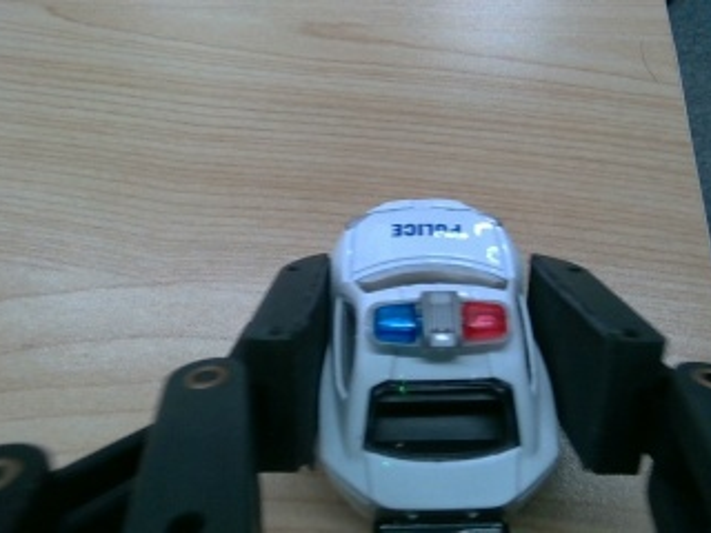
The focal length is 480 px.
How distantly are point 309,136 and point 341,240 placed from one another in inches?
2.16

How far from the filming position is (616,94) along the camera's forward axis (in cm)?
13.7

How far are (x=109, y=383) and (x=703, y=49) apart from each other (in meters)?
1.274

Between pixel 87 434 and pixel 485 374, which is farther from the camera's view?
pixel 87 434

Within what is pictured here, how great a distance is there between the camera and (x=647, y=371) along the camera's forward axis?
0.218 feet

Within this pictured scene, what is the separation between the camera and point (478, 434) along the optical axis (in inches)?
2.92

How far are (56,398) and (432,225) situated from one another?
0.093m

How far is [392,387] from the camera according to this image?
77mm

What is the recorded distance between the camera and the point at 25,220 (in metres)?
0.135

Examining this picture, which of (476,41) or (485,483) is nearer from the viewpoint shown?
(485,483)

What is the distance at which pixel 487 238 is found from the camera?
3.51 inches

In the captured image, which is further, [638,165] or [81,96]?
[81,96]

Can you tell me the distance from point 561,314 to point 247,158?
9.5cm

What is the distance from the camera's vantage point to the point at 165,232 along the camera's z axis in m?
0.130

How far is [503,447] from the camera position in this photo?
2.87 inches

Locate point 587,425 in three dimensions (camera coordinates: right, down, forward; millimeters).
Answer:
(36, 25, 73)

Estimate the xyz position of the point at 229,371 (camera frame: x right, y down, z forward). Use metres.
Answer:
(-0.017, 0.015, 0.069)
